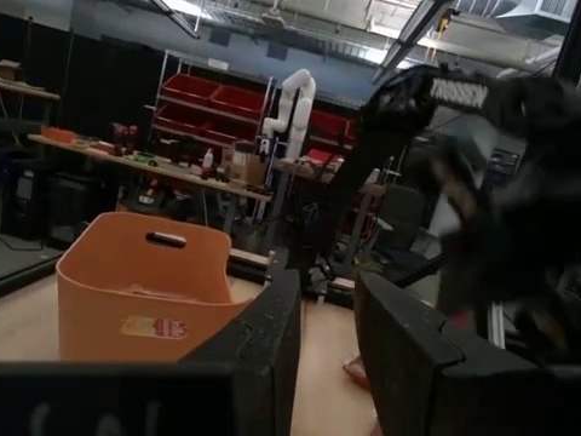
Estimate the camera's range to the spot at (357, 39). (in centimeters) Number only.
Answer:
469.4
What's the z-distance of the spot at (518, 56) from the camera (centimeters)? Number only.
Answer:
400.6
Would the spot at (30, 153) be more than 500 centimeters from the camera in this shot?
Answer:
No
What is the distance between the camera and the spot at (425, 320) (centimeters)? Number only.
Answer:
7.4
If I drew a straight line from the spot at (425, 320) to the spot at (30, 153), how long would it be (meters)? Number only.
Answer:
4.231
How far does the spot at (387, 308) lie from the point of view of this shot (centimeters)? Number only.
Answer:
7.9
